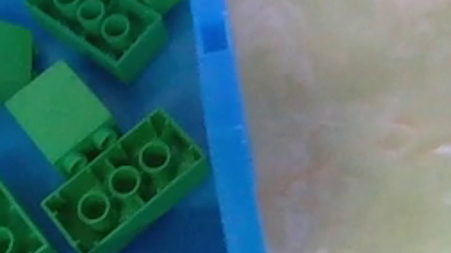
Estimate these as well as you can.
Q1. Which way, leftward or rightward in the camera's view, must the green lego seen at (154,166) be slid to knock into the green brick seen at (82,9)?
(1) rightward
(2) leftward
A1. 2

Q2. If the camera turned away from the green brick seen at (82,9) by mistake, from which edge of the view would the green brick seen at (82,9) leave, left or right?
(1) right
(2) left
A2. 2

